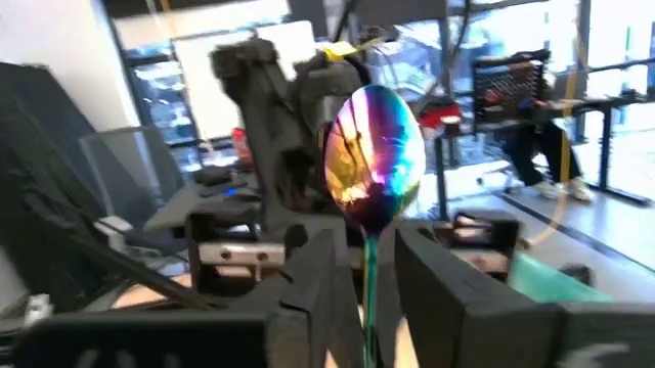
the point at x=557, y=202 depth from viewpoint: 8.8 ft
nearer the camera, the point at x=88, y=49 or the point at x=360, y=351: The point at x=360, y=351
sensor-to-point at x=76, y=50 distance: 9.0 ft
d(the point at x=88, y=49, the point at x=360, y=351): 11.7 ft
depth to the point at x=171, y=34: 9.6 ft
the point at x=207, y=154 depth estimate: 10.0 ft
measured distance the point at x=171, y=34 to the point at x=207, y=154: 3.6 ft
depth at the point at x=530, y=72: 6.6 ft
